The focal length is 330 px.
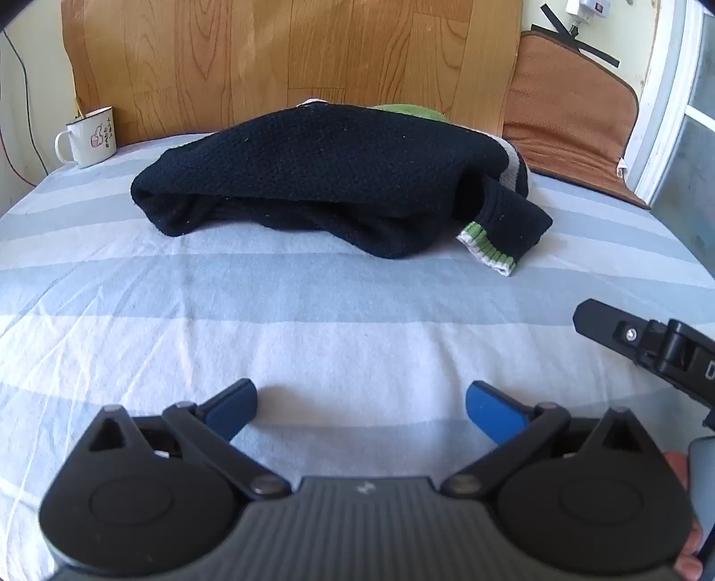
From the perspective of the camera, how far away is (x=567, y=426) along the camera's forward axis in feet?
0.263

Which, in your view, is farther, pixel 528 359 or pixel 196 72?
pixel 196 72

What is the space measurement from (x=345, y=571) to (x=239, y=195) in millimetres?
212

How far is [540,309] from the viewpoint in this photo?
0.203 m

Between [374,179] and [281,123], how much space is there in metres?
0.072

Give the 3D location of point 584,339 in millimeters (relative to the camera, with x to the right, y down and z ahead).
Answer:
(147, 21, 188)

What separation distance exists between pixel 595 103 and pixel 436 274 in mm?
581

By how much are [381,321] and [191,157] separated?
166 millimetres

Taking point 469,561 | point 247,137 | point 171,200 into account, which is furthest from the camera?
point 171,200

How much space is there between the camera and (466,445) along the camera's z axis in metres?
0.136

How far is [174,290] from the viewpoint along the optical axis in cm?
18.6

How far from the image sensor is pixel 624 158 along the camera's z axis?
0.520 m

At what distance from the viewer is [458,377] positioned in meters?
0.161

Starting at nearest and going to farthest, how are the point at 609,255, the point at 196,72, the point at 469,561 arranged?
the point at 469,561 < the point at 609,255 < the point at 196,72

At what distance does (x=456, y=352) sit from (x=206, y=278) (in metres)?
0.157

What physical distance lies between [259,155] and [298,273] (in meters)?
0.080

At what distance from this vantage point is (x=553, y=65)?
0.385 meters

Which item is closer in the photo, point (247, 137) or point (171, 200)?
point (247, 137)

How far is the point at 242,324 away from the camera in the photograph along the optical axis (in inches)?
6.81

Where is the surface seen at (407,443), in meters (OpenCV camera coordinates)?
(0.018, 0.058, 0.136)

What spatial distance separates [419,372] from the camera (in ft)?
0.529

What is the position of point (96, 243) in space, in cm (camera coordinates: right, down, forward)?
(-23.0, -5.6, 21.3)

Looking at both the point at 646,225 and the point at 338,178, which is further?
the point at 646,225
